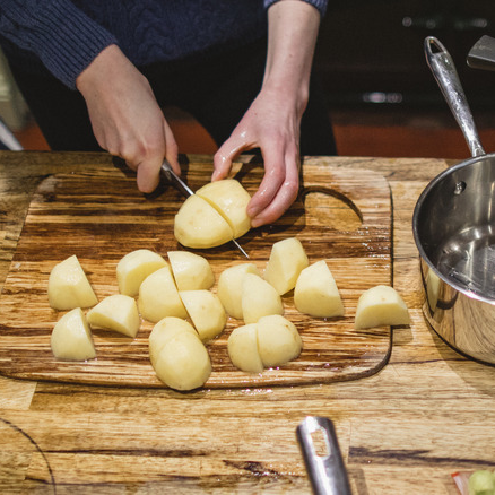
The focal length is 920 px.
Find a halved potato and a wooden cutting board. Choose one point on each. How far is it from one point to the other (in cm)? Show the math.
Halved potato: at (229, 203), depth: about 87.5 cm
Wooden cutting board: at (141, 220), depth: about 92.5 cm
Gap in the image plane: about 9.0 cm
Depth gap = 92.5 - 87.5 = 5.0 cm
Straight-line distance = sqrt(gap in the image plane^2 + depth gap^2) = sqrt(9.0^2 + 5.0^2) = 10.3 cm
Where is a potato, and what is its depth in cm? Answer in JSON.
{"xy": [179, 355], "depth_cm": 76.3}
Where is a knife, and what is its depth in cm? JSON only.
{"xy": [188, 192], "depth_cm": 93.1}
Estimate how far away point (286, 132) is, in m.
0.91
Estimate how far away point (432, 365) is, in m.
0.78
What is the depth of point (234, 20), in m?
0.96
